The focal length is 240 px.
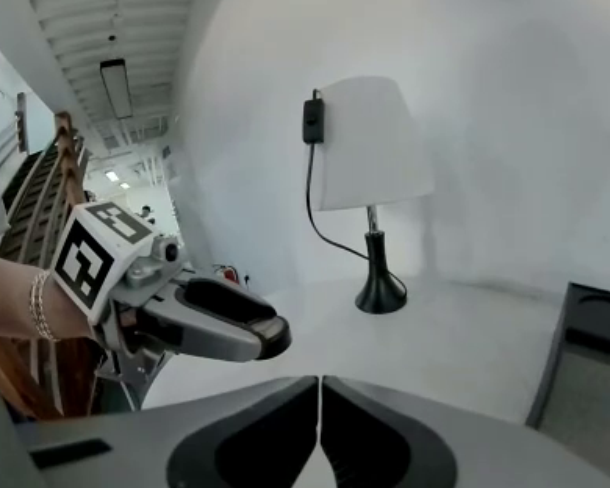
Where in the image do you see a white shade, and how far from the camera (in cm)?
[369,146], 27.8 cm

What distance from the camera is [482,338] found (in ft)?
0.87

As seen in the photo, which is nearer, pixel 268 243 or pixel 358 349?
pixel 358 349

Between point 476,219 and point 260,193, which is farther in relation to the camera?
point 260,193

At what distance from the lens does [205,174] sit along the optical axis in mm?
1898

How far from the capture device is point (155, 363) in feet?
0.62

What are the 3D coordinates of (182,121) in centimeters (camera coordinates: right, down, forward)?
(-131.7, -131.5, 225.3)

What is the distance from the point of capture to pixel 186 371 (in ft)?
1.12

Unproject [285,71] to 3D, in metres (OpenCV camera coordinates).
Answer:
(-0.072, -0.569, 0.688)

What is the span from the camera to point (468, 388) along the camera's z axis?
0.667 feet

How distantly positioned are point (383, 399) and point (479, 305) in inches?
14.79

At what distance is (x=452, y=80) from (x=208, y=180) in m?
1.87

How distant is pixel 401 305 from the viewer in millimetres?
392

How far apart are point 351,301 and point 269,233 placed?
0.77 m

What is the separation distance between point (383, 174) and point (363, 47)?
393mm

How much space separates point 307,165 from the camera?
31.6cm

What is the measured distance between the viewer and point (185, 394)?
290mm

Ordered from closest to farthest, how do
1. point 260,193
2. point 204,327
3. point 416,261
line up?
1. point 204,327
2. point 416,261
3. point 260,193
